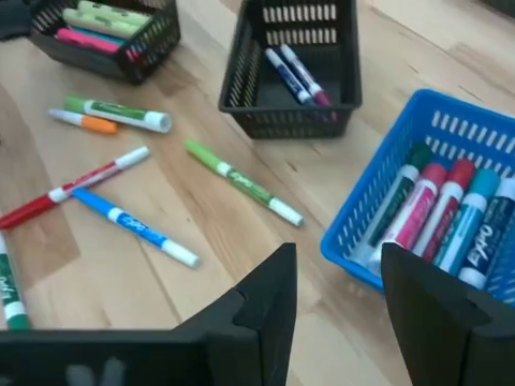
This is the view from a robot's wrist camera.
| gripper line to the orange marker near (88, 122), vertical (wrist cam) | 0.4 cm up |
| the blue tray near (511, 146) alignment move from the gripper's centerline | 13.7 cm right and 0.2 cm up |
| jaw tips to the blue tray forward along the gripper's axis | 15.1 cm |
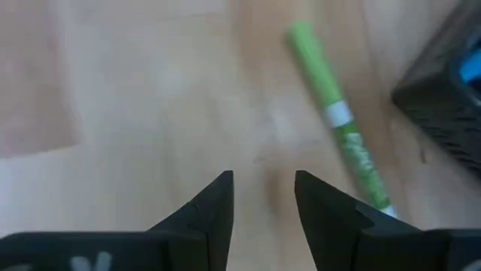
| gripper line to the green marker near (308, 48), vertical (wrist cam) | 5.5 cm up |
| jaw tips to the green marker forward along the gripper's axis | 4.3 cm |
